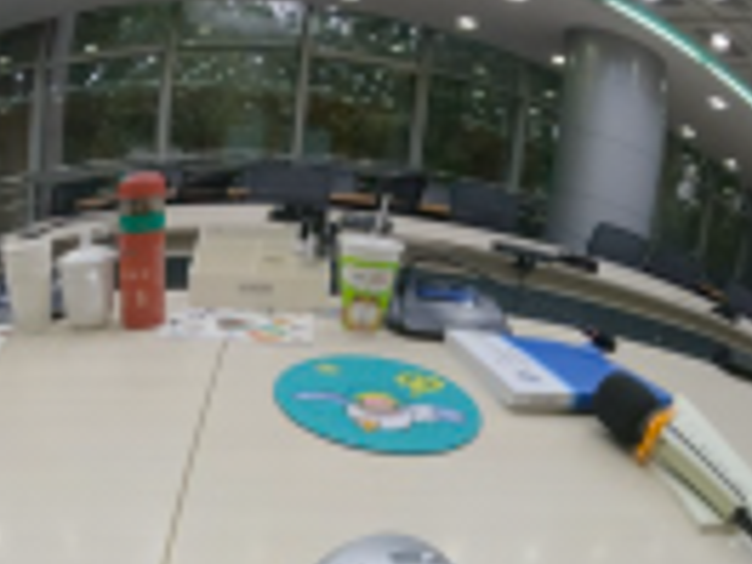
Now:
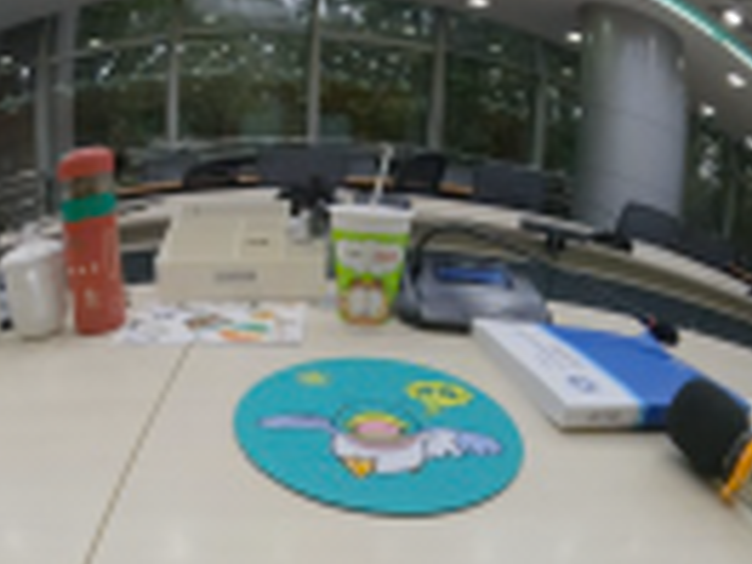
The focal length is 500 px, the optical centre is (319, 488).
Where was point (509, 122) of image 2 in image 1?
[488, 140]
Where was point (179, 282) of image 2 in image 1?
[208, 289]
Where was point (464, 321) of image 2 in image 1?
[439, 331]
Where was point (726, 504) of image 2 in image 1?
[640, 463]
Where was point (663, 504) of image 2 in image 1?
[587, 459]
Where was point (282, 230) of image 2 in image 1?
[292, 251]
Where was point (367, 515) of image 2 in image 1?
[376, 453]
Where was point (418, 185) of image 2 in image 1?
[398, 204]
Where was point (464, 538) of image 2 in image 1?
[441, 469]
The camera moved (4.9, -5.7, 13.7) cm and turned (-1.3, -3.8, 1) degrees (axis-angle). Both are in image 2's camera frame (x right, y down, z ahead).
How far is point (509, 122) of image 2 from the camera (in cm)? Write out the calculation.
Match in image 1: (488, 140)
Lens distortion: too large to triangulate
Estimated depth ≈ 400.7 cm
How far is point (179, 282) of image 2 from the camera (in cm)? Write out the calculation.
Match in image 1: (208, 289)
Lens distortion: too large to triangulate
Estimated depth ≈ 58.4 cm
